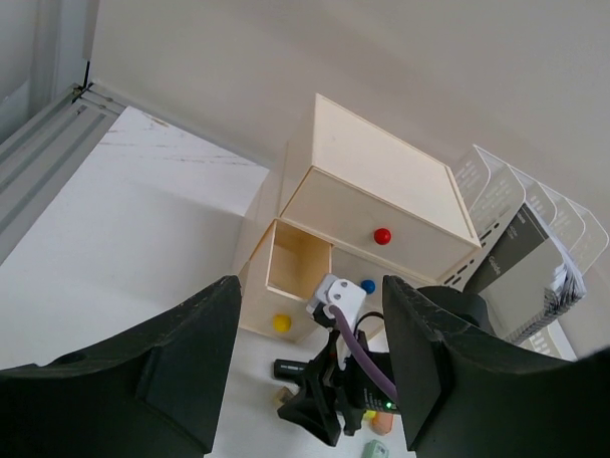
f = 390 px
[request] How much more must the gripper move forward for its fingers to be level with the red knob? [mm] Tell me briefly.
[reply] 198 millimetres in the pointing direction.
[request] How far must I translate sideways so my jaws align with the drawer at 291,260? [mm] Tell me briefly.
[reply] Estimate: 33 millimetres left.
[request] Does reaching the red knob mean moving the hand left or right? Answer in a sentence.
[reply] It's right for the red knob.
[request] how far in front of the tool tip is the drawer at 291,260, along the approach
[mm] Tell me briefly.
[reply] Still 202 millimetres.
